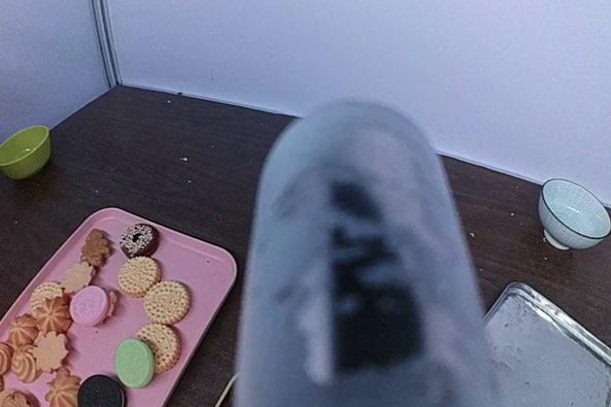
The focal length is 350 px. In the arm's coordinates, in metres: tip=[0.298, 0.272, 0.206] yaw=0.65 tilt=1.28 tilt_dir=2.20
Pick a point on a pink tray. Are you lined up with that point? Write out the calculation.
Pink tray: at (202, 266)
Spot straight below the gripper: below the image
Gap right in the image ≈ -0.131 m
Gap up in the image ≈ 0.181 m
Image right, in the arm's axes = (cos(yaw), sin(yaw)) = (cos(0.65), sin(0.65)) = (0.796, 0.605)
Image up, in the arm's axes = (-sin(yaw), cos(yaw)) = (-0.605, 0.796)
Move = gap right × image right + gap up × image up = -0.131 × (0.796, 0.605) + 0.181 × (-0.605, 0.796) = (-0.214, 0.065) m
Goal = tip + move = (0.298, 0.272) + (-0.214, 0.065) = (0.084, 0.337) m
Distance to move = √((-0.214)² + 0.065²) = 0.224 m
Lined up (within 0.02 m)? 0.224 ≥ 0.02, so no
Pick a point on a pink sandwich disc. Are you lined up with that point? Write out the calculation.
Pink sandwich disc: at (90, 303)
Spot straight below the gripper: below the image
Gap right in the image ≈ -0.231 m
Gap up in the image ≈ 0.105 m
Image right, in the arm's axes = (cos(yaw), sin(yaw)) = (cos(0.65), sin(0.65)) = (0.796, 0.605)
Image up, in the arm's axes = (-sin(yaw), cos(yaw)) = (-0.605, 0.796)
Move = gap right × image right + gap up × image up = -0.231 × (0.796, 0.605) + 0.105 × (-0.605, 0.796) = (-0.247, -0.056) m
Goal = tip + move = (0.298, 0.272) + (-0.247, -0.056) = (0.051, 0.216) m
Distance to move = √((-0.247)² + (-0.056)²) = 0.253 m
Lined up (within 0.02 m)? 0.253 ≥ 0.02, so no
